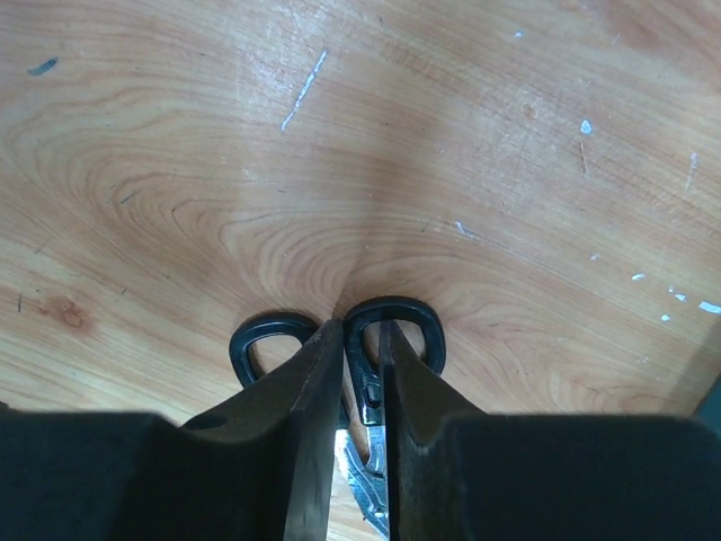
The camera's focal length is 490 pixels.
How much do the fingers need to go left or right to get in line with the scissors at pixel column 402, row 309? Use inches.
0.5 inches right
